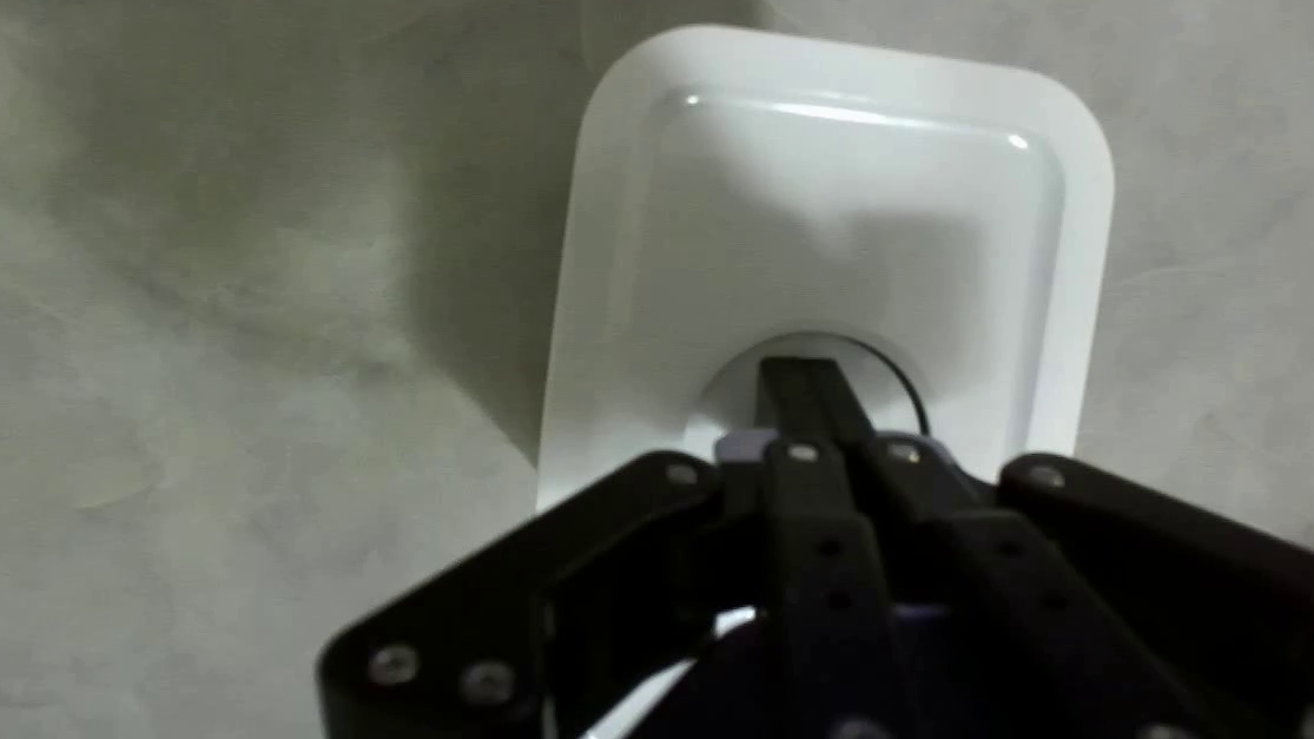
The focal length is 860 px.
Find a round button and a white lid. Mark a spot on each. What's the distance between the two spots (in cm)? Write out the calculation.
Round button: at (737, 398), depth: about 17.2 cm
White lid: at (816, 186), depth: about 16.3 cm
Offset in the image plane: about 4.3 cm
Depth offset = 17.2 - 16.3 = 0.9 cm
Straight-line distance = sqrt(offset in the image plane^2 + depth offset^2) = sqrt(4.3^2 + 0.9^2) = 4.4 cm
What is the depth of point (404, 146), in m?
0.316
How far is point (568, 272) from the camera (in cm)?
16.4
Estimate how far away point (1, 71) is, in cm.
30.1
